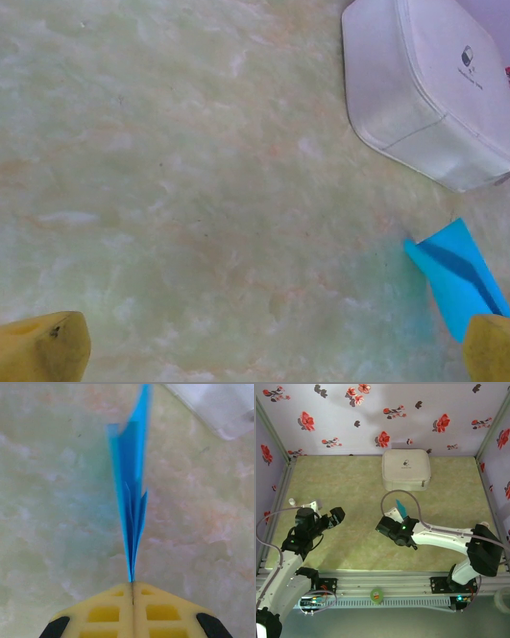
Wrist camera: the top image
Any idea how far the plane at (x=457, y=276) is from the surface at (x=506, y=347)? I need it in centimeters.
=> 29.2 centimetres
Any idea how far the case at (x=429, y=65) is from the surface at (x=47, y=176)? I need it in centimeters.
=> 36.1 centimetres
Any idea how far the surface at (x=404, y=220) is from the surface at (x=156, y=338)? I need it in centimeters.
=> 30.9 centimetres
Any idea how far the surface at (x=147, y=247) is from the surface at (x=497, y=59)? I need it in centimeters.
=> 55.4 centimetres
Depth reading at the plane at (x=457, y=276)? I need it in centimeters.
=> 33.3 centimetres
